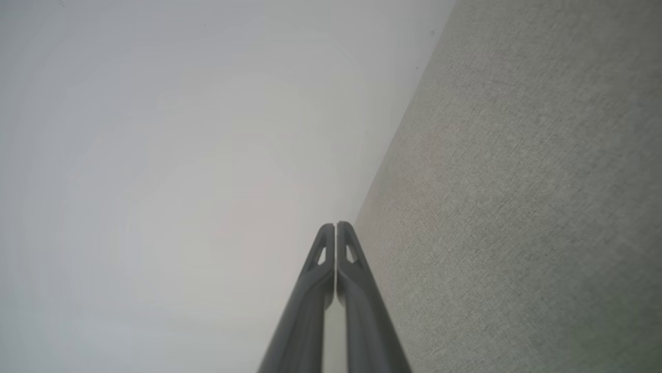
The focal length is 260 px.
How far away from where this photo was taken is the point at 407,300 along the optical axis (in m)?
0.25

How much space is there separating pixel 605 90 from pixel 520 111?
4.9 cm

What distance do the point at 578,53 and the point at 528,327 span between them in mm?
161

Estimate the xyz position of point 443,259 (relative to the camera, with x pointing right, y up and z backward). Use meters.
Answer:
(0.094, -0.064, -0.214)

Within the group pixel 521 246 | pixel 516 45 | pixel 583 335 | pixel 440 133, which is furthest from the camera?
pixel 440 133

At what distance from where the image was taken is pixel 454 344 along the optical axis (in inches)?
7.27

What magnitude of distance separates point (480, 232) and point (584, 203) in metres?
0.07

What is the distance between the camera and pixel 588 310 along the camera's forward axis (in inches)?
4.54

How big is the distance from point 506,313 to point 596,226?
7.1 centimetres

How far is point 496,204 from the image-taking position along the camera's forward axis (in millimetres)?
175

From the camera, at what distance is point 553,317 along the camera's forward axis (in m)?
0.13

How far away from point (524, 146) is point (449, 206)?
0.08 metres

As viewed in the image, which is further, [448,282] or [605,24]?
[448,282]

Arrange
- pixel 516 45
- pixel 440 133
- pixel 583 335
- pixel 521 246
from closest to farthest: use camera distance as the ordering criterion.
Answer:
pixel 583 335 → pixel 521 246 → pixel 516 45 → pixel 440 133

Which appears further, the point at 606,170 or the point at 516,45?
the point at 516,45

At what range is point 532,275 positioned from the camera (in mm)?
143

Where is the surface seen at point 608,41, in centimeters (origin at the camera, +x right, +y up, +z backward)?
(14.7, 7.6, -12.6)

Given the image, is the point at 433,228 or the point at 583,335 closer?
the point at 583,335

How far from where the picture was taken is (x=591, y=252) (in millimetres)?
119

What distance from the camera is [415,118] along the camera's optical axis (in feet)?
1.14

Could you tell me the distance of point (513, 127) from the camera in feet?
0.57

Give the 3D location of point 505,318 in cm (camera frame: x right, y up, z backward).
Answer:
(10.7, -8.3, -15.3)

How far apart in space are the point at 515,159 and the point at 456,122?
0.09m
